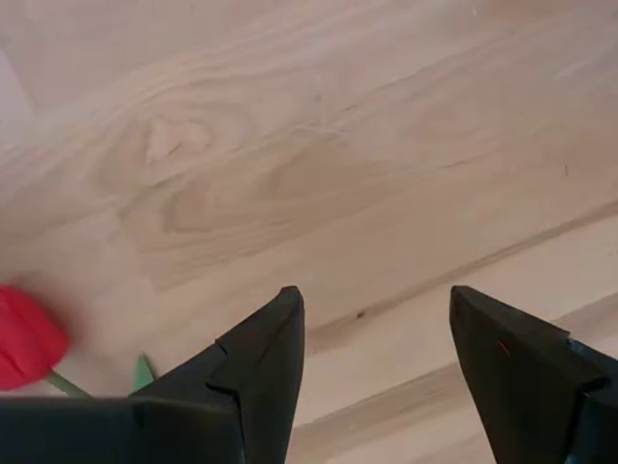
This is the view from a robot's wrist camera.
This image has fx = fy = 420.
How far is point 375,227 from me, looking through this camera? I need it in mm.
Approximately 199 mm.

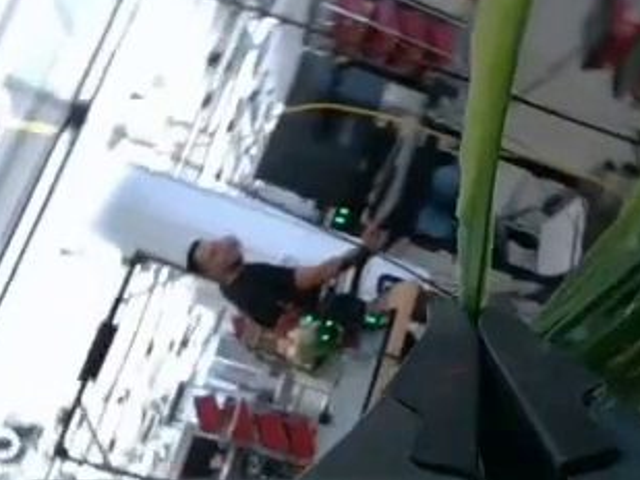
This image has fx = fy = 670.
How far is point 257,433 from me, looking through this camera? I need it in mm.
Approximately 2871 mm.

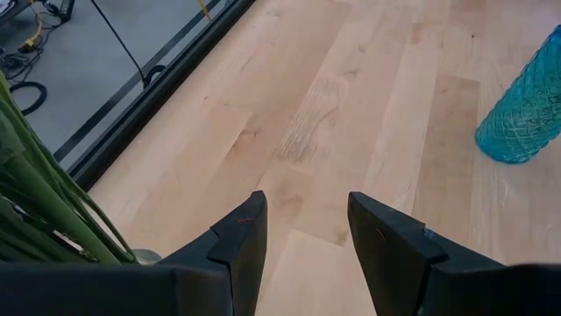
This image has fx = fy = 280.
How far is point 532,81 from me, looking through this camera? I need it in mm.
Approximately 222 mm.

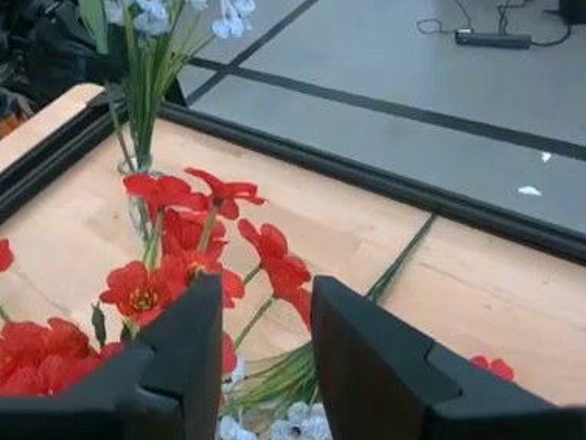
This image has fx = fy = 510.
How far is point 98,233 from me, looking through this camera? I need it in mm.
Approximately 585 mm.

